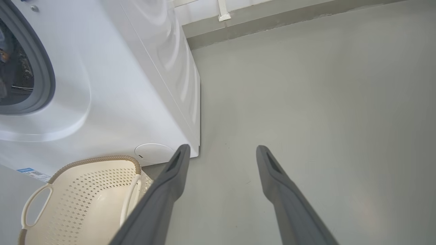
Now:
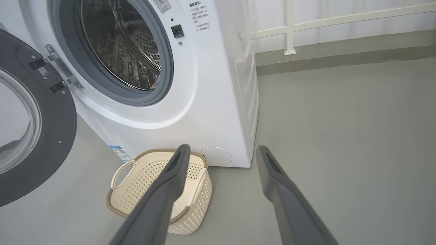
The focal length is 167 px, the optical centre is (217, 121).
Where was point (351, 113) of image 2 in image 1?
[290, 74]
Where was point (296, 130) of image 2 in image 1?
[241, 103]
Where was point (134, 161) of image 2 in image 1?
[49, 185]
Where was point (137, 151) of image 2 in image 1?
[55, 169]
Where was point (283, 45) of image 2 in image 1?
[217, 10]
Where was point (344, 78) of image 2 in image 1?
[281, 39]
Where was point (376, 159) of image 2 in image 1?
[318, 118]
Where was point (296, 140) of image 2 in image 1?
[242, 113]
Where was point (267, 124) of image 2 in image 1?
[211, 101]
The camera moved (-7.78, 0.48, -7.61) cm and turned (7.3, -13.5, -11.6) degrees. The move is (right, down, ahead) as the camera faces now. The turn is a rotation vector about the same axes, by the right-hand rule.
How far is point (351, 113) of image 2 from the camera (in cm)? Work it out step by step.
In image 1: (290, 74)
Lens distortion: small
With the camera's turn undone = (290, 74) rotated by (-7.3, 13.5, 11.6) degrees = (348, 113)
Parallax in x = 348 - 351 = -3 px, too small to triangulate
Depth: about 62.6 cm
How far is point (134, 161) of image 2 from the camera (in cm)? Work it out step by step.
In image 1: (49, 185)
Lens distortion: too large to triangulate
Depth: about 55.5 cm
